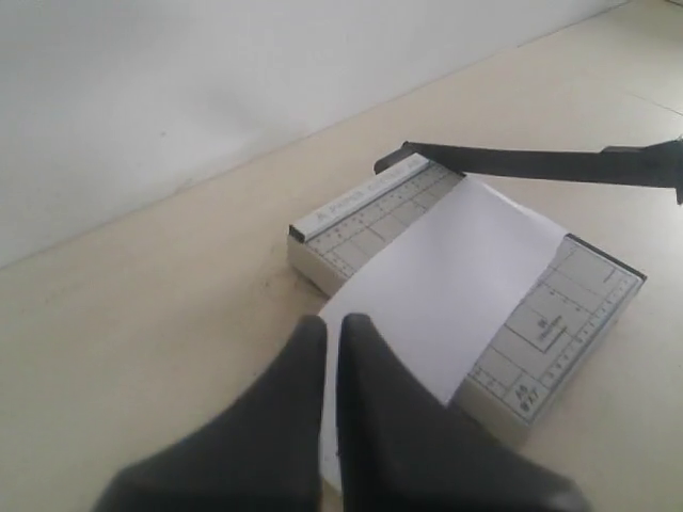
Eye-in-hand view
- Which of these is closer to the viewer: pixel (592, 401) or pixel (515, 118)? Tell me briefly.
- Going with pixel (592, 401).
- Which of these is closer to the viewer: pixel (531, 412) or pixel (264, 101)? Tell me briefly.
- Going with pixel (531, 412).
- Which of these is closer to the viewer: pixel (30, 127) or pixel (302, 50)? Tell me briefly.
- Going with pixel (30, 127).
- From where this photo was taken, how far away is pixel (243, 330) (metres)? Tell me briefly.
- Somewhere near 0.398 m.
